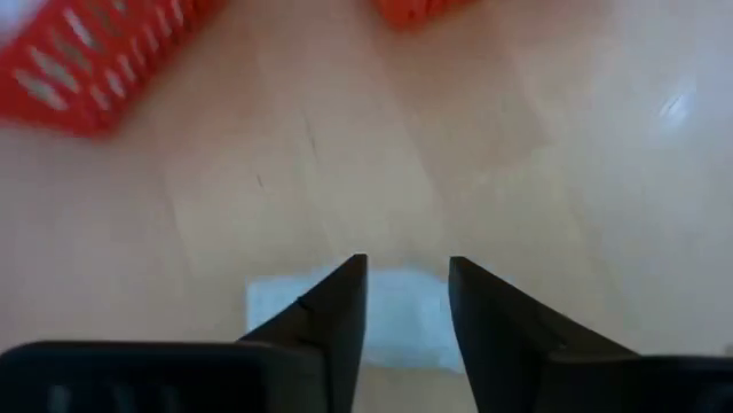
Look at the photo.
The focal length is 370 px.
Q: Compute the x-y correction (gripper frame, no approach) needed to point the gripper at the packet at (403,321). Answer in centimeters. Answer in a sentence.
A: The sideways and vertical offset from the gripper's axis to the packet at (403,321) is 0.2 cm right and 2.6 cm down.
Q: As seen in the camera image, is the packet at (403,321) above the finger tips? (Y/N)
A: N.
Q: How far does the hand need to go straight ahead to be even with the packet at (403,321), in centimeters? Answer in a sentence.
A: The approach-axis offset between the TCP and the packet at (403,321) is 1.2 cm.
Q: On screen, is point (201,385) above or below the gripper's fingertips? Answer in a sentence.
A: Point (201,385) appears below the gripper's fingertips in the photo.
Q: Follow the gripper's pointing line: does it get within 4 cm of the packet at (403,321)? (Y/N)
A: Y
